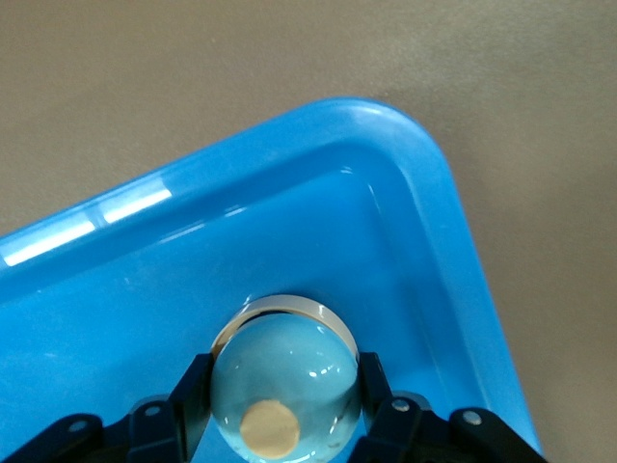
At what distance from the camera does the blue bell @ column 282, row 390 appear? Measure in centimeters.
13 centimeters.
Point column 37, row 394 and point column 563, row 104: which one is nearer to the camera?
Point column 563, row 104.
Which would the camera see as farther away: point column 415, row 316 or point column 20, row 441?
Point column 20, row 441.
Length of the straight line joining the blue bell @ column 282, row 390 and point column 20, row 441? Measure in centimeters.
16 centimeters.
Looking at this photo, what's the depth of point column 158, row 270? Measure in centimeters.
16 centimeters.
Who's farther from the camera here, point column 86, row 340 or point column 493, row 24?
Point column 86, row 340.
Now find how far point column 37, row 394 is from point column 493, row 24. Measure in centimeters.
26 centimeters.
